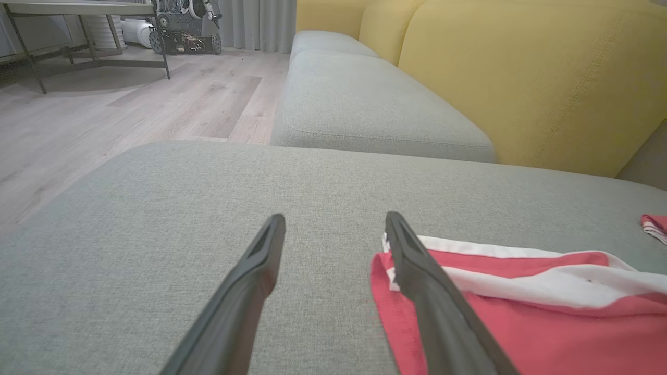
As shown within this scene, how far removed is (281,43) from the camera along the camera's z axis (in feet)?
10.515

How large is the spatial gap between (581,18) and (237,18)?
3486 mm

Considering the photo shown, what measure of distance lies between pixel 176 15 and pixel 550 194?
3.390 m

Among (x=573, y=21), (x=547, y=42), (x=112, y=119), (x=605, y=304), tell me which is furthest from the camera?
(x=112, y=119)

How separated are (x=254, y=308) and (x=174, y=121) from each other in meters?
1.497

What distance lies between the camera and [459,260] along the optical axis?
223 millimetres

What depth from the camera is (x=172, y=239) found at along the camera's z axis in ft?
0.741

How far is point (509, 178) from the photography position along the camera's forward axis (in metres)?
0.385

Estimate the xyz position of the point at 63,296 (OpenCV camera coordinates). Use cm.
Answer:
(-20.0, 7.2, 17.8)

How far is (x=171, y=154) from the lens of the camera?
35.6 cm

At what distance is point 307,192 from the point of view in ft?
0.976

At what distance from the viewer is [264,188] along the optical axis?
0.298 meters

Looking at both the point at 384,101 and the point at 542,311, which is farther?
the point at 384,101

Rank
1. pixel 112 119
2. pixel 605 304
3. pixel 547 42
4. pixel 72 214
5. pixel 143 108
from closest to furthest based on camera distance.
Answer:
1. pixel 605 304
2. pixel 72 214
3. pixel 547 42
4. pixel 112 119
5. pixel 143 108

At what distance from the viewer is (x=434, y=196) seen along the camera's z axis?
1.038 ft

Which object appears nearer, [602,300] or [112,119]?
[602,300]

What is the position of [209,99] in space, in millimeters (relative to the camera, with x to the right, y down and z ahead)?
(-775, -620, 1574)

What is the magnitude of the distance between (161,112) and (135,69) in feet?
3.374

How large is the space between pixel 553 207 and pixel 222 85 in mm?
2064

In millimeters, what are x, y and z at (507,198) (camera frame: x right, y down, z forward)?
(230, -1, 331)

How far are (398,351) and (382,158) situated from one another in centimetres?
29.8

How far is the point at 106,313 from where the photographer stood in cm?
17.1

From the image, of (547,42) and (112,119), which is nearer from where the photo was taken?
(547,42)
